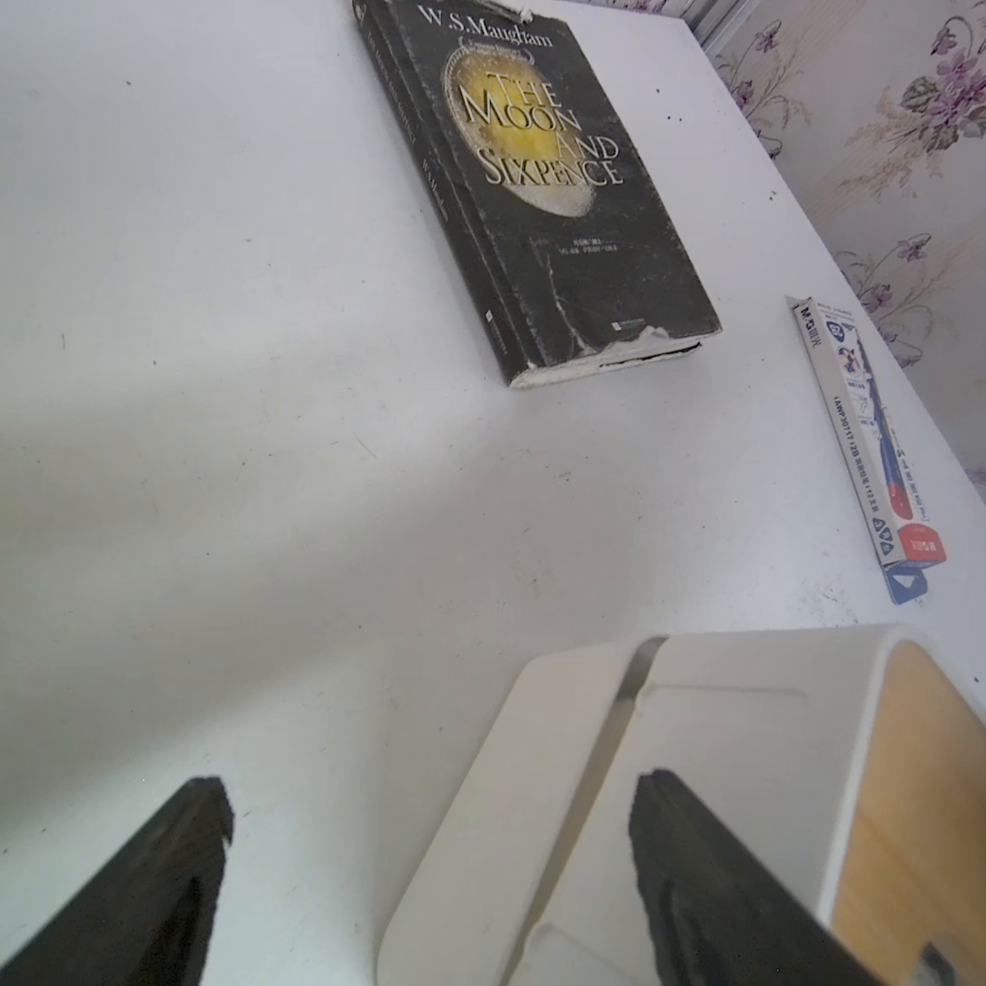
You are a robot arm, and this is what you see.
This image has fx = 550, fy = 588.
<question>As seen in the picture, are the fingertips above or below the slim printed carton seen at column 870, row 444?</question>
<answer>Below.</answer>
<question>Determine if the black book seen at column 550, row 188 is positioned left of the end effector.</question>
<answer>No.</answer>
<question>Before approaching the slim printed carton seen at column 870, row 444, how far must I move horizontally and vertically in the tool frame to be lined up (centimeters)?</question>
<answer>28.7 centimeters right, 5.2 centimeters down.</answer>
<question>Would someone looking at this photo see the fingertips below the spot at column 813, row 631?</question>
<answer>Yes.</answer>
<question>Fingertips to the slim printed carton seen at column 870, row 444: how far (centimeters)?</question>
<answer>39.9 centimeters.</answer>
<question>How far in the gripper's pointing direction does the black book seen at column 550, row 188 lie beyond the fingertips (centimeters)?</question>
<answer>26.7 centimeters.</answer>
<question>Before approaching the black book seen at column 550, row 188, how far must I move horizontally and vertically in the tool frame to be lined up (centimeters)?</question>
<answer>6.2 centimeters right, 8.8 centimeters up.</answer>
